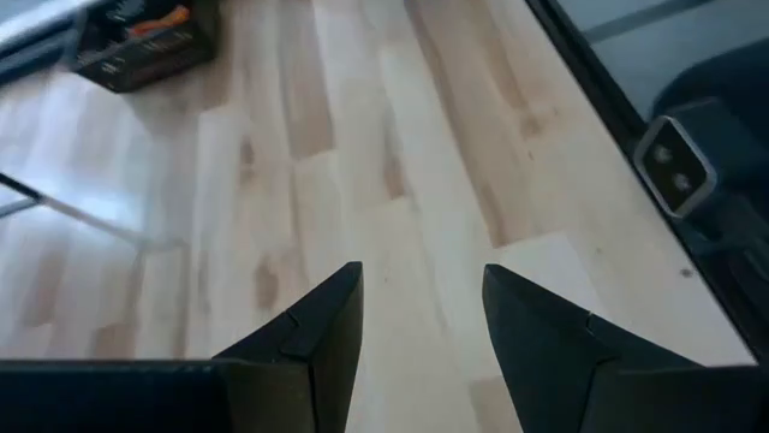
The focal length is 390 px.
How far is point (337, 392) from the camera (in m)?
0.077
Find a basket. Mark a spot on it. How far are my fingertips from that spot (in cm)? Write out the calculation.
Where the fingertips would meet: at (423, 287), depth: about 11.0 cm
Basket: at (139, 60), depth: about 39.9 cm
Forward = object depth - fingertip depth = 39.9 - 11.0 = 28.9 cm
Right of the fingertips: about -26.6 cm
Down from the fingertips: about -18.4 cm
Distance = sqrt(forward^2 + right^2 + down^2) = sqrt(28.9^2 + (-26.6)^2 + (-18.4)^2) = 43.4 cm
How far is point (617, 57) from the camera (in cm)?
29.1
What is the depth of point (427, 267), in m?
0.247
